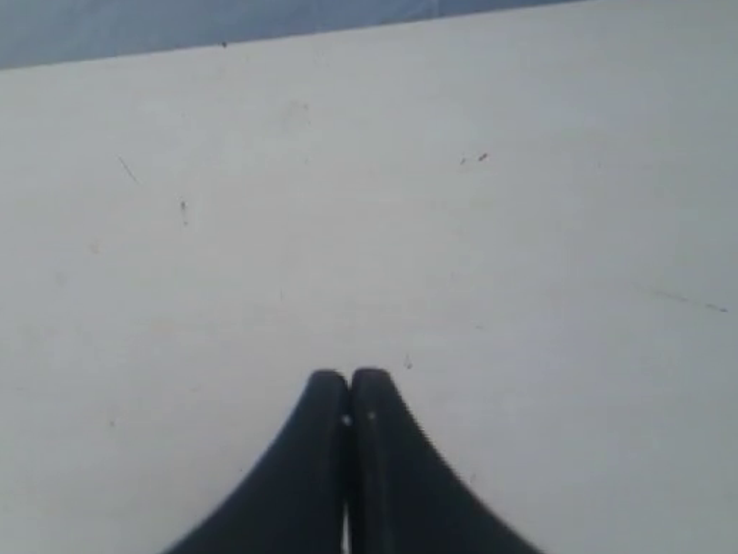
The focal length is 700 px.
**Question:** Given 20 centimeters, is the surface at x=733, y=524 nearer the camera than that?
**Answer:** No.

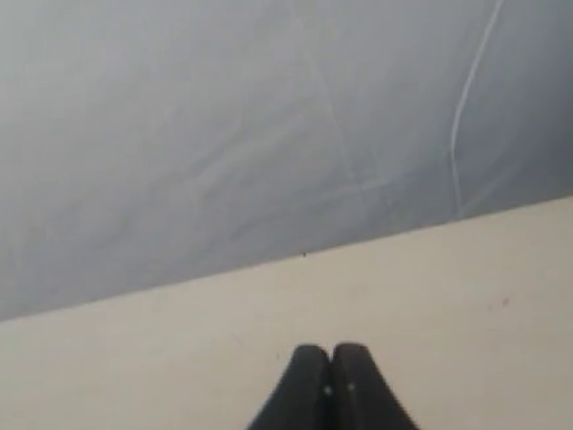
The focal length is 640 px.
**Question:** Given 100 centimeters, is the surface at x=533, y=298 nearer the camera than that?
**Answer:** Yes.

